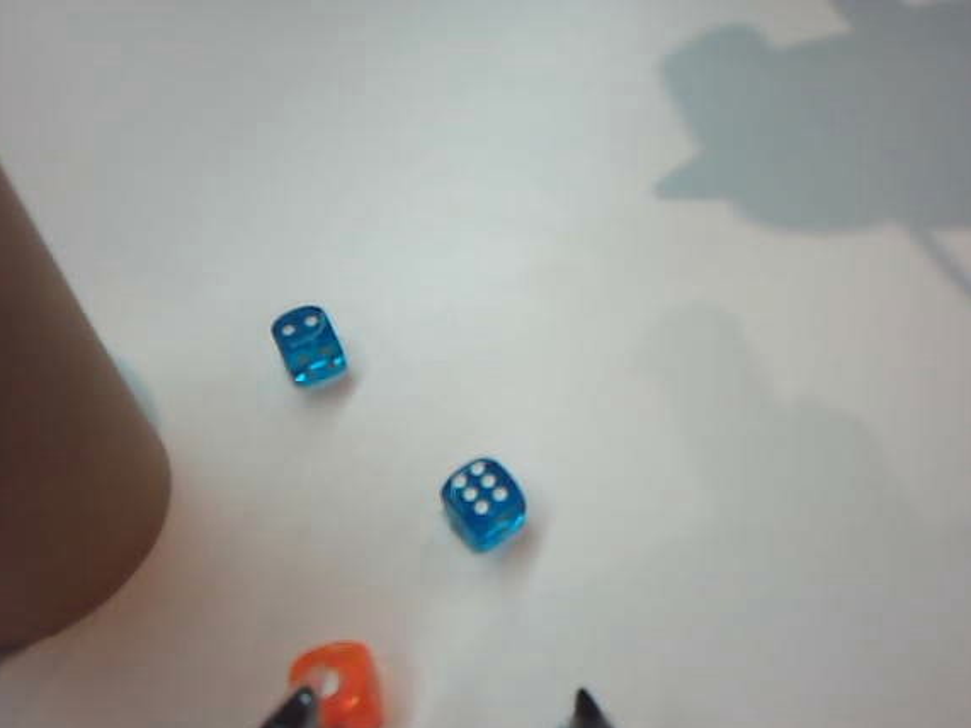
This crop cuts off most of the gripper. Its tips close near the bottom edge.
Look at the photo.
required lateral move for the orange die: left
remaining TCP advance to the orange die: 1.6 centimeters
